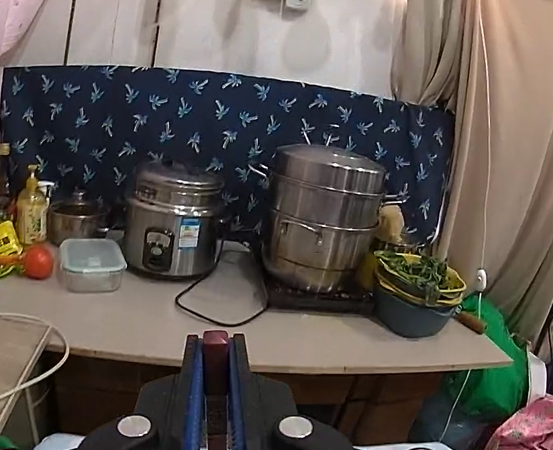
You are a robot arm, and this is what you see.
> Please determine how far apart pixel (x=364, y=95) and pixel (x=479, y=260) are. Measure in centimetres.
I'd say 64cm.
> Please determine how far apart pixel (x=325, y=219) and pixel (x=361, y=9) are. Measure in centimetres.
I'd say 83cm.
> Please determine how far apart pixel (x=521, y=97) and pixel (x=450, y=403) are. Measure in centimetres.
I'd say 97cm.
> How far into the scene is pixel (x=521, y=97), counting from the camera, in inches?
Approximately 45in.
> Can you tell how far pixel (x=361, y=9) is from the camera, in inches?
50in from the camera.
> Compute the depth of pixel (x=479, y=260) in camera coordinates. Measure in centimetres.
Pixel (x=479, y=260) sits about 123cm away.
